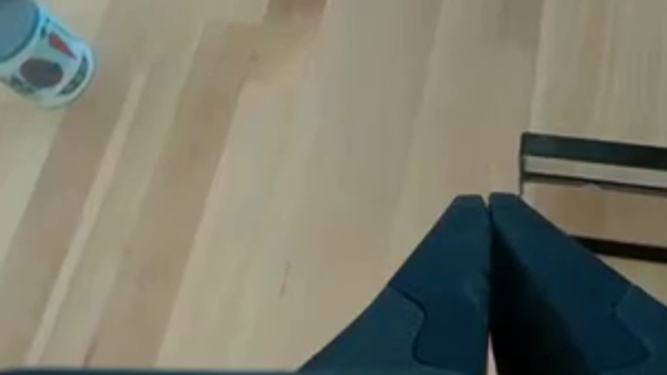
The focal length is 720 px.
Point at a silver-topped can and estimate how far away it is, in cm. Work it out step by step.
Pixel: (12, 39)
Opposite edges: (3, 81), (45, 10)
Size in the image = sqrt((45 - 3)**2 + (81 - 10)**2) = 82 px
Actual size ~ 6.1 cm
Distance = focal length * actual size / size in the image = 720 * 6.1 / 82 = 53.6 cm
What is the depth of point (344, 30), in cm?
57.8
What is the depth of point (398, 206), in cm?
51.4
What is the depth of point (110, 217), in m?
0.539
